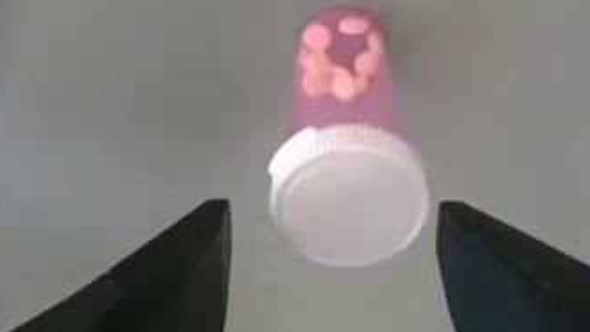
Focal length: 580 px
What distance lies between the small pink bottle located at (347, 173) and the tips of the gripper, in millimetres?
18 mm.
